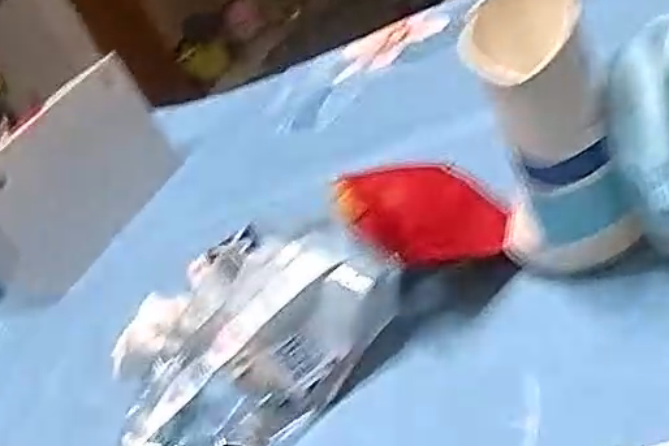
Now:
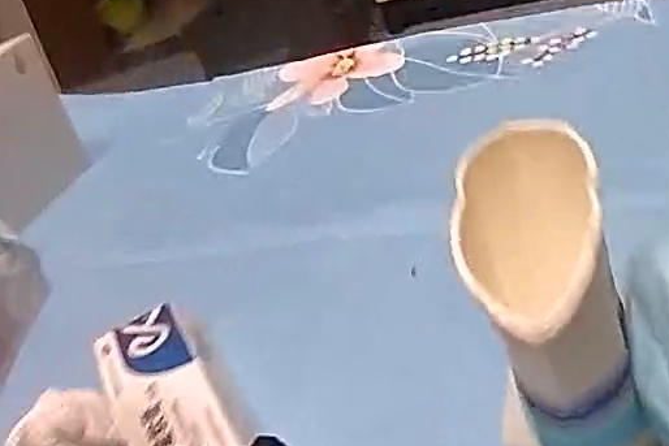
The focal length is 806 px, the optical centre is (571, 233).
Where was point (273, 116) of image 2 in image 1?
[339, 87]
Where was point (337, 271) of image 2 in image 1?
hidden
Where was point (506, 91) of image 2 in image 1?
hidden
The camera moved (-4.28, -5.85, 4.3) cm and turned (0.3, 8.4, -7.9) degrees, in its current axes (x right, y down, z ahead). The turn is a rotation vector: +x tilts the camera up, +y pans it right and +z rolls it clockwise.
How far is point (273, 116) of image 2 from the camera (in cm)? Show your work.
Match in image 1: (339, 87)
Lens distortion: too large to triangulate
Depth ≈ 52.0 cm
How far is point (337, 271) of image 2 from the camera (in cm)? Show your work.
Match in image 1: hidden, so can't triangulate
Depth ≈ 34.6 cm
